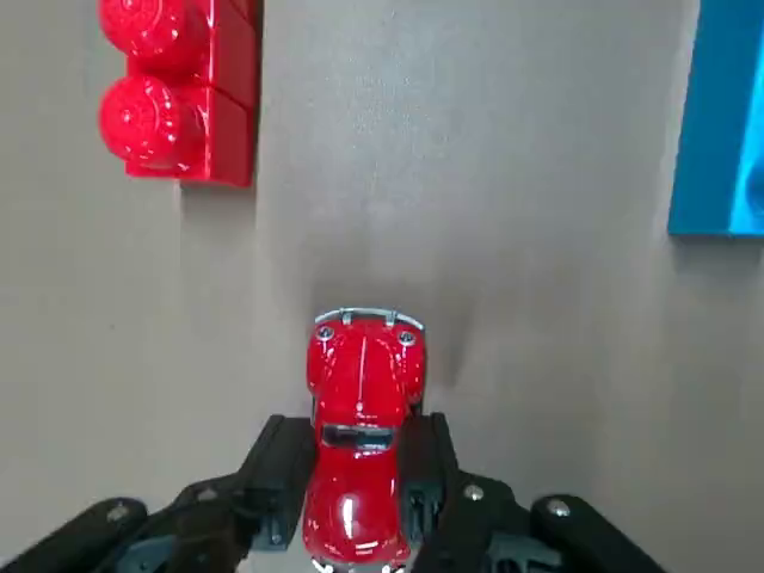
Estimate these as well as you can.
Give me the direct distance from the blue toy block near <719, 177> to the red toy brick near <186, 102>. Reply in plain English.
The red toy brick near <186, 102> lies at a distance from the blue toy block near <719, 177> of about 175 millimeters.
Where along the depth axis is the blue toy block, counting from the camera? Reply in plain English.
The picture puts the blue toy block at a depth of 149 millimeters.
